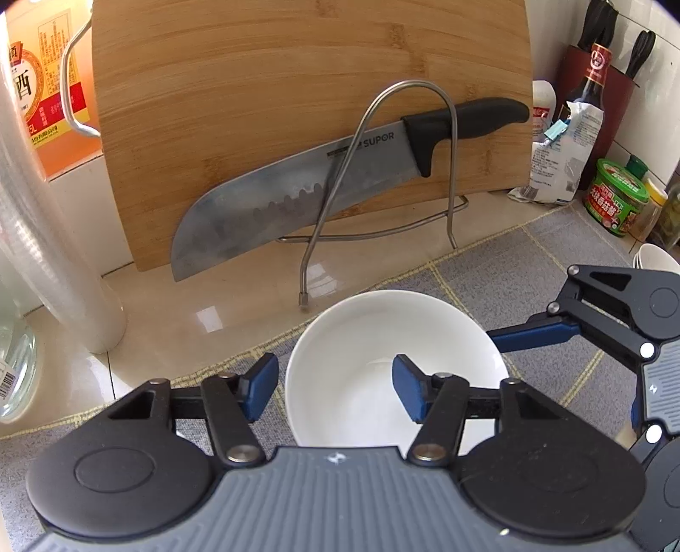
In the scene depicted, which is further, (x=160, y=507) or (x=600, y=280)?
(x=600, y=280)

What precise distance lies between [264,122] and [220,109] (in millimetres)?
27

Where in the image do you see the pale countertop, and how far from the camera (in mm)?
[221, 297], 229 mm

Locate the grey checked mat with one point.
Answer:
(552, 254)

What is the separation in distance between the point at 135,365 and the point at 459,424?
21.1 centimetres

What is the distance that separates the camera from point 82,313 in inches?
6.41

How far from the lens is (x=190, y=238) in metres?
0.171

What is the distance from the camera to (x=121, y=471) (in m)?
0.042

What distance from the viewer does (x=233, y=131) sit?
0.511 feet

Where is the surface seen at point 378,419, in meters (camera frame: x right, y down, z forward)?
(0.025, 0.078, 0.172)

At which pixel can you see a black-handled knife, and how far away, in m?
[276,199], 0.181 m

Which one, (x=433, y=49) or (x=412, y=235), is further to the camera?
(x=412, y=235)

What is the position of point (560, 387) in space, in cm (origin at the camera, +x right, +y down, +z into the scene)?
(17.6, 8.0, 19.3)

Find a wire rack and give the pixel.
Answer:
(452,170)

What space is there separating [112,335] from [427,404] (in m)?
0.217

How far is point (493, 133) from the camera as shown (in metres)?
0.228

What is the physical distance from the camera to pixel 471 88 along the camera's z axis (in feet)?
0.655

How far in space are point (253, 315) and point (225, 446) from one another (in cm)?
16.4

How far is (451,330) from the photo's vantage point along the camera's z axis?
167 mm

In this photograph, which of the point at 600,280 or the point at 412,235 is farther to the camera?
the point at 412,235

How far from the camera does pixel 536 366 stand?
204 millimetres
